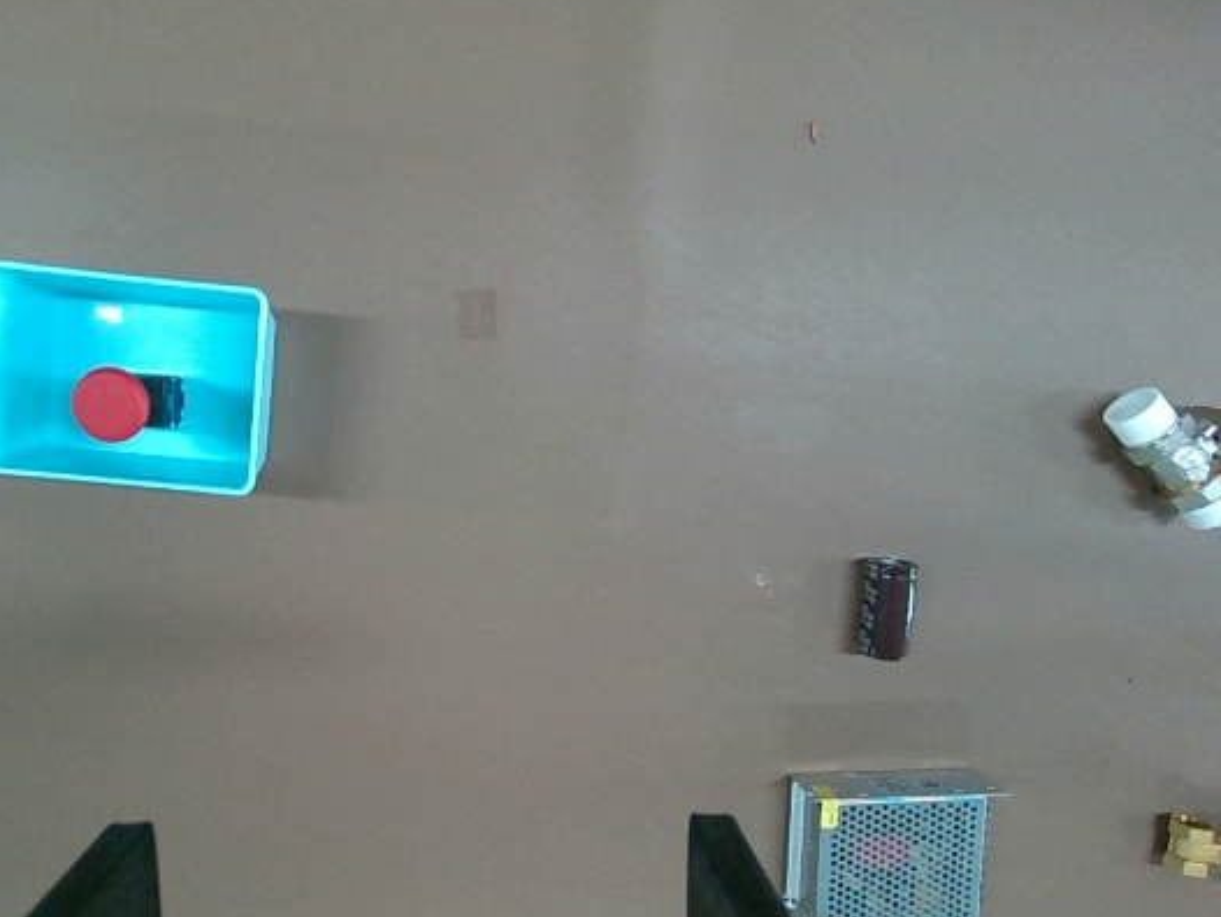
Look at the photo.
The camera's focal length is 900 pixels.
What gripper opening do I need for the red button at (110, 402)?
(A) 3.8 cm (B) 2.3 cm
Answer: (A) 3.8 cm
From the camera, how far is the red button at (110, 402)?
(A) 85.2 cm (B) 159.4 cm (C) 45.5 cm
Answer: (C) 45.5 cm
